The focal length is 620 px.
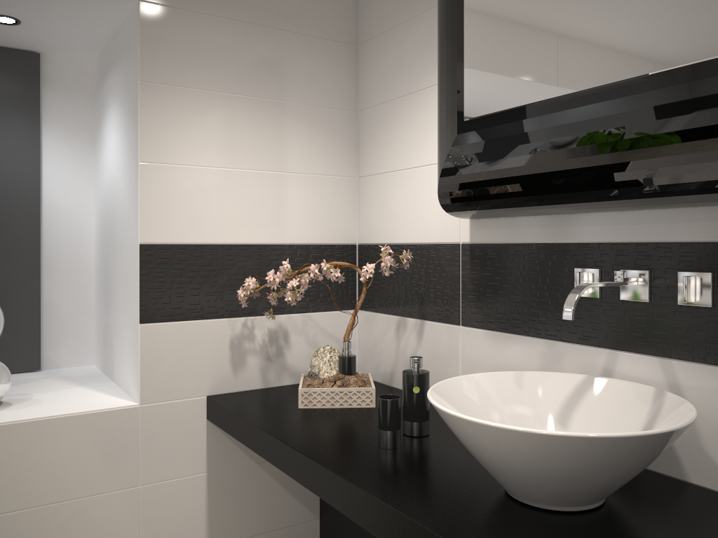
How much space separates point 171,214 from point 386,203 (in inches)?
32.1

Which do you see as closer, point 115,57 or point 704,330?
point 704,330

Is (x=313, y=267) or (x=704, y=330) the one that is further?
(x=313, y=267)

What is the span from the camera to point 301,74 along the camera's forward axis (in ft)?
8.15

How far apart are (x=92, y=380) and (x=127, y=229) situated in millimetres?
692

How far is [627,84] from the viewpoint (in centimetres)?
129

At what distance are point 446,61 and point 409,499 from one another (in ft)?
3.84

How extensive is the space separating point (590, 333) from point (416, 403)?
1.69 feet

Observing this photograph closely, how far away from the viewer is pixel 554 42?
1.44 m

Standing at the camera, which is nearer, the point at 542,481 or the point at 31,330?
the point at 542,481

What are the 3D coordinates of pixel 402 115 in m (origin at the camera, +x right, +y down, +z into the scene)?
(0.16, -0.51, 2.37)

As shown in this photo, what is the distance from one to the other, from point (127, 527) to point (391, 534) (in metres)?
1.24

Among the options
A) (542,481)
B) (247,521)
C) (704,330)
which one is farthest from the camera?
(247,521)

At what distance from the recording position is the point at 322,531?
2517 mm

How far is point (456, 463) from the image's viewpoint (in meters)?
1.57

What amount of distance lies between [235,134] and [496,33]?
1111 mm

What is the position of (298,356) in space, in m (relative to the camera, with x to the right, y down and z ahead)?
(-0.24, 0.43, 2.48)

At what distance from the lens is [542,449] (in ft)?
3.75

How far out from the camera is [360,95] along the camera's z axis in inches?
103

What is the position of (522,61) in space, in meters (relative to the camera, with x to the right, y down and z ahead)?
(0.40, -0.46, 1.52)

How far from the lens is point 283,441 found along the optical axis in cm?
174

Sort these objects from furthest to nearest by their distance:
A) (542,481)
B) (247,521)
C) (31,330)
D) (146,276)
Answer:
(31,330), (247,521), (146,276), (542,481)

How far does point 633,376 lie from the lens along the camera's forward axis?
156 cm
